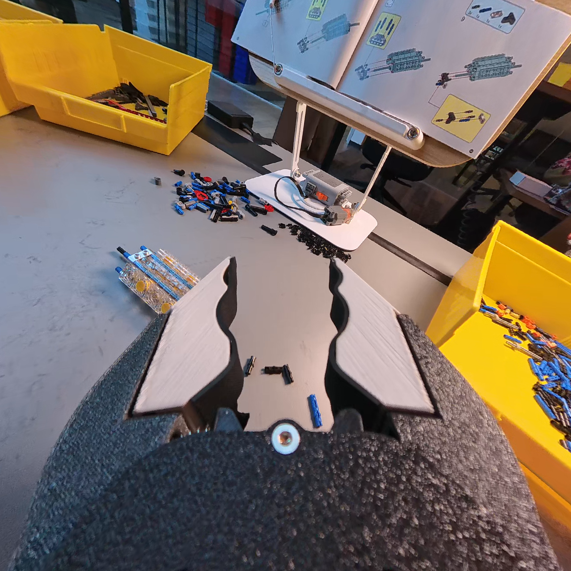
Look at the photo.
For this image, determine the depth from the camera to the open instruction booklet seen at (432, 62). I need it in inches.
10.0 inches

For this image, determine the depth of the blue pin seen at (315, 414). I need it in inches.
7.5 inches

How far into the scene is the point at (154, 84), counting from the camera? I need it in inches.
21.4 inches

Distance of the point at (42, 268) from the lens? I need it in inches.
8.3 inches

